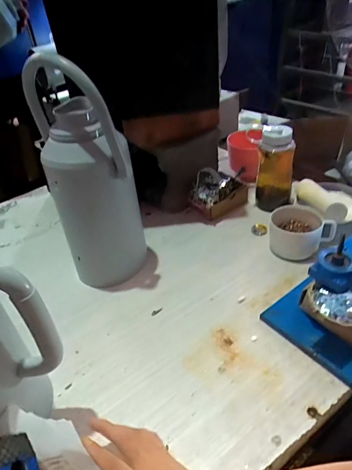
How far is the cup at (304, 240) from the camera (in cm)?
73.6
